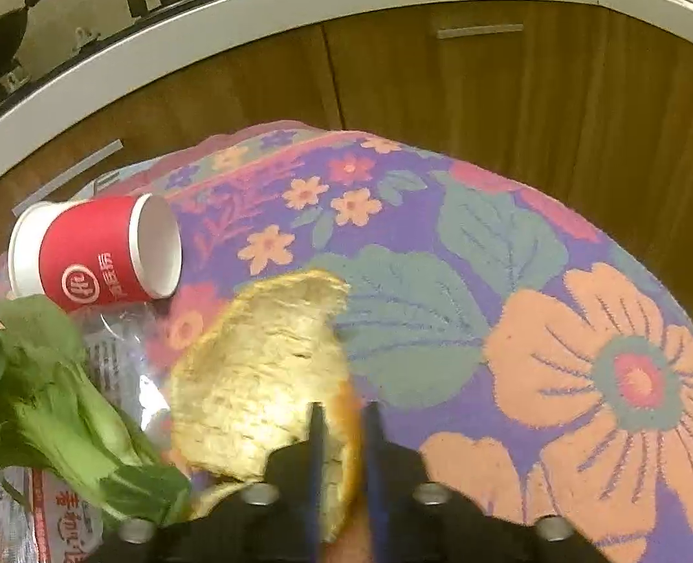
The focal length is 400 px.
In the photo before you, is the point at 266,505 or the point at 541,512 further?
the point at 541,512

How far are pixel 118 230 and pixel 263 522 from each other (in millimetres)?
135

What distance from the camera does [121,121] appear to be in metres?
0.320

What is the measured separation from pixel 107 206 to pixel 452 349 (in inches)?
6.25

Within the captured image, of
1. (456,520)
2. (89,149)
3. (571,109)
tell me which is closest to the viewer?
(456,520)

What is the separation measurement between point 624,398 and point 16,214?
49.6cm

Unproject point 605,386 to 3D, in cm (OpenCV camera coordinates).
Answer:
(9.1, 3.4, 11.4)

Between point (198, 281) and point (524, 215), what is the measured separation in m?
0.161

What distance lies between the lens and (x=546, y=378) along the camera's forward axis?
122 millimetres

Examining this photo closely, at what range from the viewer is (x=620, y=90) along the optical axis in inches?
18.53

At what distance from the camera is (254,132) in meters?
0.285

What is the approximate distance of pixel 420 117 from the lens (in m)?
0.470

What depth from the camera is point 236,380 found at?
122mm

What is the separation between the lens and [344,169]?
0.226 metres

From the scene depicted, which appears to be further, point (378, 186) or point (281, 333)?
point (378, 186)

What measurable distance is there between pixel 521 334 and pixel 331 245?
94mm

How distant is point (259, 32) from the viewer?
31.9 cm

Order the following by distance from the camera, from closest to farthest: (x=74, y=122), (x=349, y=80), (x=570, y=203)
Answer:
(x=74, y=122), (x=349, y=80), (x=570, y=203)

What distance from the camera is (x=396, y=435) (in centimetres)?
12.1

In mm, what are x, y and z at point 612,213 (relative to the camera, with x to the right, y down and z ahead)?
(487, -138, 609)

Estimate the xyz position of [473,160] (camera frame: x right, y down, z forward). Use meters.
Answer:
(0.187, -0.183, 0.555)

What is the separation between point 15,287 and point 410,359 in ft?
0.601

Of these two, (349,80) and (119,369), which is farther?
(349,80)
